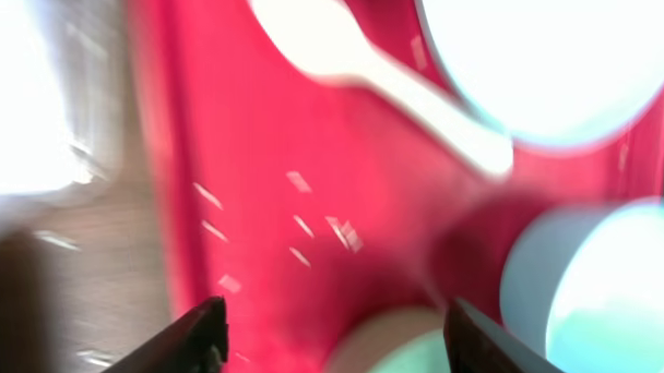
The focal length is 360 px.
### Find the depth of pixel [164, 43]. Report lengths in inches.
~5.7 in

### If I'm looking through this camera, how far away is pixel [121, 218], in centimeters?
~15.2 cm

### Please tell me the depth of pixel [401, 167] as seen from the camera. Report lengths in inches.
~7.2 in

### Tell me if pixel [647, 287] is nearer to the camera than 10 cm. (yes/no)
no

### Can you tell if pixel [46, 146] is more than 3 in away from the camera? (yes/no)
yes

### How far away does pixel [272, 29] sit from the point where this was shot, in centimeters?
~15.1 cm

